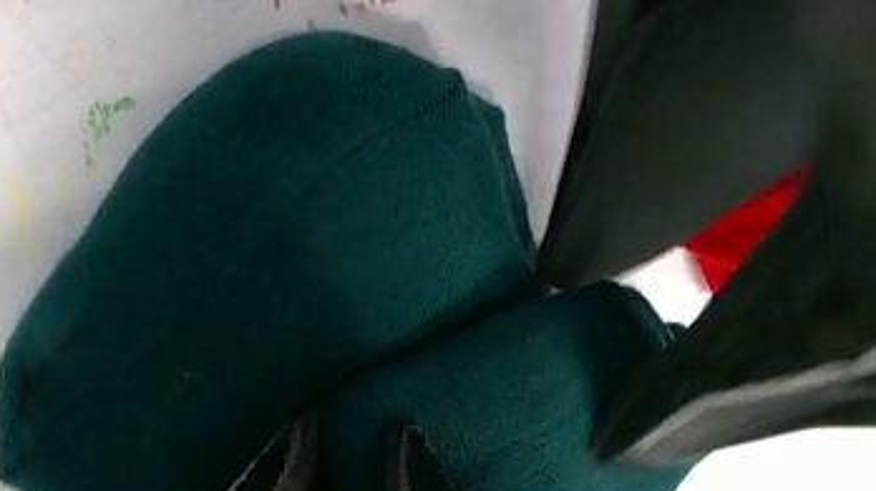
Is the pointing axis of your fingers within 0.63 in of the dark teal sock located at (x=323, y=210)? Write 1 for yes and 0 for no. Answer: 0
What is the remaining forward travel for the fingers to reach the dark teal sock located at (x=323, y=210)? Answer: 0.020 m
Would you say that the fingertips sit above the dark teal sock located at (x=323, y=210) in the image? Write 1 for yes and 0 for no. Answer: 0
